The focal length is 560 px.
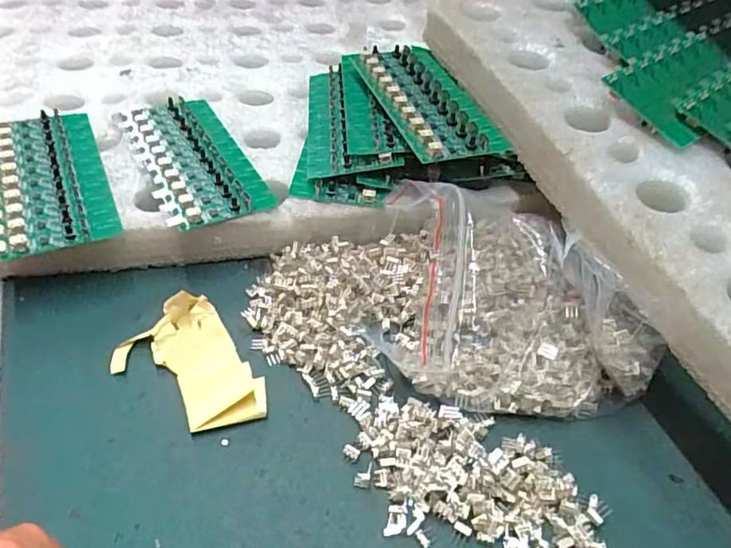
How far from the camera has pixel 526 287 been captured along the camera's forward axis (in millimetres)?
344

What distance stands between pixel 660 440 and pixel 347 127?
10.65 inches

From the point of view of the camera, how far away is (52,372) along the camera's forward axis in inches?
11.75

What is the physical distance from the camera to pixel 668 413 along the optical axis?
12.15 inches

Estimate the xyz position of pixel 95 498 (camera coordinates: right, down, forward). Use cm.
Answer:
(-12.2, 10.1, 25.5)

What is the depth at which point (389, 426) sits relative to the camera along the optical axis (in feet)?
0.93

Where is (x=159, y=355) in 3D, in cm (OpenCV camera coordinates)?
(-11.1, 4.4, 30.6)

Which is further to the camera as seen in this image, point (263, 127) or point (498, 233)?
point (263, 127)

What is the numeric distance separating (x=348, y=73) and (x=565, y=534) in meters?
0.34

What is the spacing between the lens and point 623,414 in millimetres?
305

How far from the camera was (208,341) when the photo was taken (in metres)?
0.31

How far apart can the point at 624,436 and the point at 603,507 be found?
0.05m

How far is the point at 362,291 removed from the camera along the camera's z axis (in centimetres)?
34.0

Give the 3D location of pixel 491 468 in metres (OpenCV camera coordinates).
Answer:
(0.060, 0.092, 0.266)

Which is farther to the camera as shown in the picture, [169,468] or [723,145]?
[723,145]

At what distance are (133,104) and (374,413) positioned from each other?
29.7cm

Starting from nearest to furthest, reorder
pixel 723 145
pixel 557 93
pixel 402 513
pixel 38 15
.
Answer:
pixel 402 513, pixel 723 145, pixel 557 93, pixel 38 15

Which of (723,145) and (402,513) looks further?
(723,145)

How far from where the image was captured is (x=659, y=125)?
328mm

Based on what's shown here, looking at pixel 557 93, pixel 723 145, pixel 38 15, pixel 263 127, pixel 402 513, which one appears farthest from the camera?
pixel 38 15

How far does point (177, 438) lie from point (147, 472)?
2.0 cm

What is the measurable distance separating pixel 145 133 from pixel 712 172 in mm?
350

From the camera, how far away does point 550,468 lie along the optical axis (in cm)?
27.2
